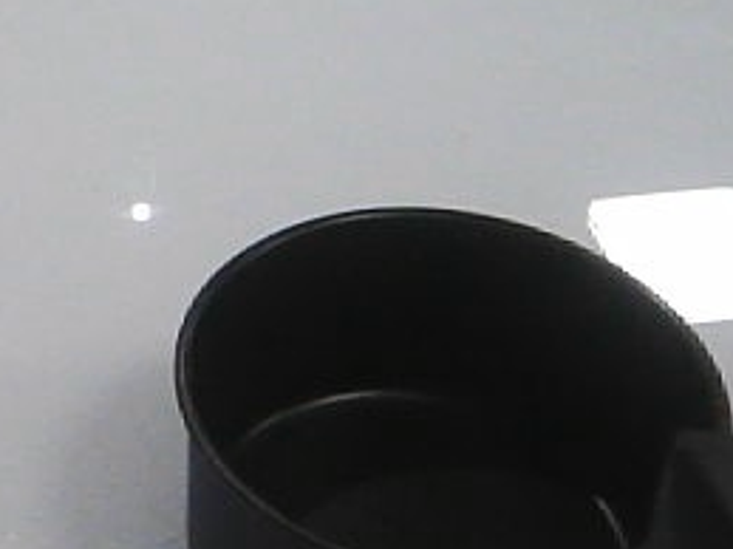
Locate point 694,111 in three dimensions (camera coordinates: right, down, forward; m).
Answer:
(0.171, -0.086, 0.753)

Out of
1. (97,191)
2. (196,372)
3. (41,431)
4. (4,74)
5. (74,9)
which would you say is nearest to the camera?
(196,372)

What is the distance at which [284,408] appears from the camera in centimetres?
52.9

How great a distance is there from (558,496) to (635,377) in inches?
2.38

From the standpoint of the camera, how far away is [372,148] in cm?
70.0

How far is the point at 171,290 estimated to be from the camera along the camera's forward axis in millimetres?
597

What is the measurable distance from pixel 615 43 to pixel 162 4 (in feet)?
0.852

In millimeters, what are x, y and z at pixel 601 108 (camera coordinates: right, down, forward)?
(123, -88, 747)

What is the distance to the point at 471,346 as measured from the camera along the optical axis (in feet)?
1.732

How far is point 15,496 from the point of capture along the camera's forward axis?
1.630 ft

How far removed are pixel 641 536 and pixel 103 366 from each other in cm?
21.4

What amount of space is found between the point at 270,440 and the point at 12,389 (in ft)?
0.350

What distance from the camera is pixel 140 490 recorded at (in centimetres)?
50.4

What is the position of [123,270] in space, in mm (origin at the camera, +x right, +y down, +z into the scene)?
(-107, -2, 605)

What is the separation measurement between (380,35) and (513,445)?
33.1 centimetres

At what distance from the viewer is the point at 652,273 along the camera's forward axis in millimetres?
638

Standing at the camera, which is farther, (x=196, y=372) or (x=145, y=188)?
(x=145, y=188)

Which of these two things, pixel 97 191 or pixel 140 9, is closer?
pixel 97 191

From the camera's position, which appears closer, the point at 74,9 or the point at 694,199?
the point at 694,199

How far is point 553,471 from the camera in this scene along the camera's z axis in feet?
1.709

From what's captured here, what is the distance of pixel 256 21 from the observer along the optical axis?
79.2 cm

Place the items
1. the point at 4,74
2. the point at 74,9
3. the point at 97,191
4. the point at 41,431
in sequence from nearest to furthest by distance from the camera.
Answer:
1. the point at 41,431
2. the point at 97,191
3. the point at 4,74
4. the point at 74,9

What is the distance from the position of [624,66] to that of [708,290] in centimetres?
19.4
